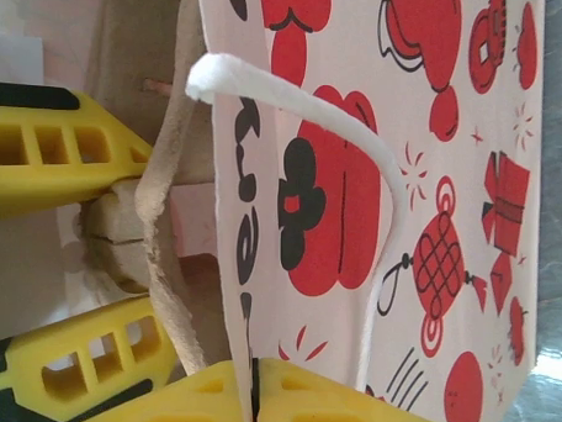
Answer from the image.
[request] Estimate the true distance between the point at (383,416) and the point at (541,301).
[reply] 248mm.
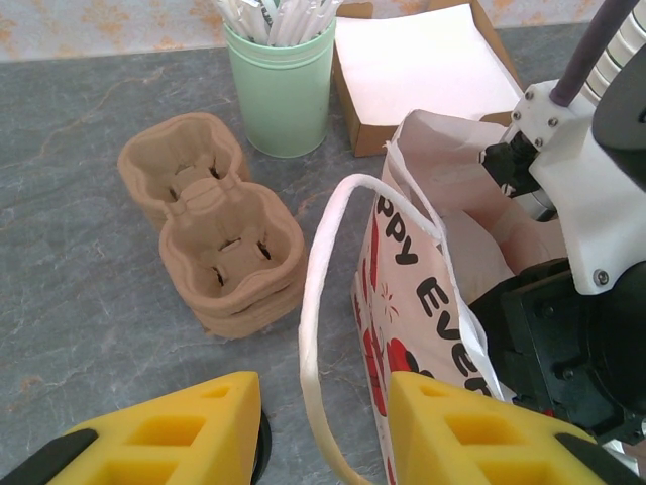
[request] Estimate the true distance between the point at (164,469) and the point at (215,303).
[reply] 236mm.
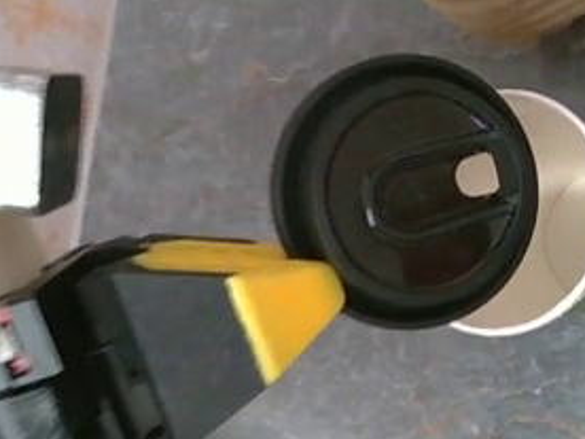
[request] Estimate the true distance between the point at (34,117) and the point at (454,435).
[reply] 277mm.
